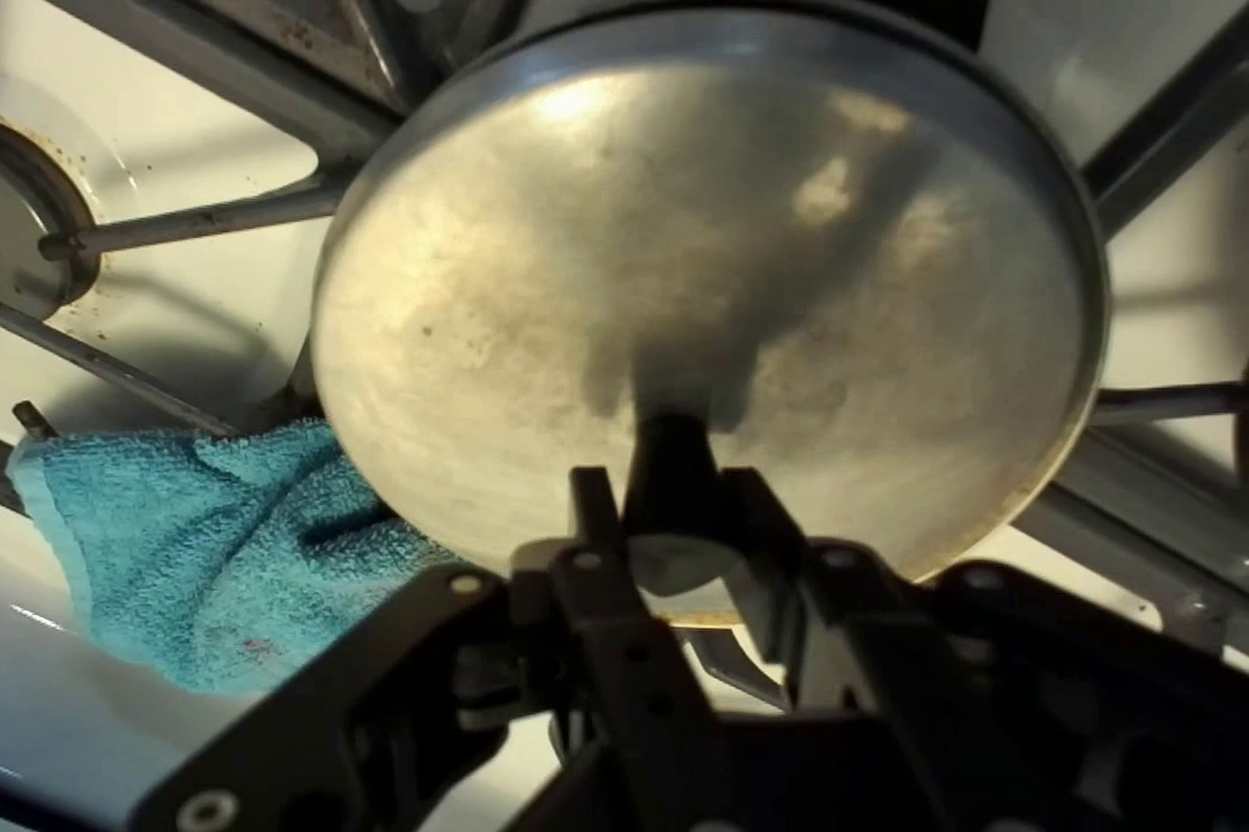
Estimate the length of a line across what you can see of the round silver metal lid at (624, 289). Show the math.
True span ~ 13.8 cm
Edge pixels: (318, 284), (1106, 298)
Span in pixels = sqrt((1106 - 318)**2 + (298 - 284)**2) = 788 px
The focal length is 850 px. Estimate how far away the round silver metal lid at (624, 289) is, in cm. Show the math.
Depth = focal length * true span / span in pixels = 850 * 13.8 / 788 = 14.9 cm
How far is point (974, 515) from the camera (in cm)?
18.0
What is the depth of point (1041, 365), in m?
0.152
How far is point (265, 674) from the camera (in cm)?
31.4
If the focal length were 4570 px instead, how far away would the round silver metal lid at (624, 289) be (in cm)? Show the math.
Depth = focal length * true span / span in pixels = 4570 * 13.8 / 788 = 80.0 cm
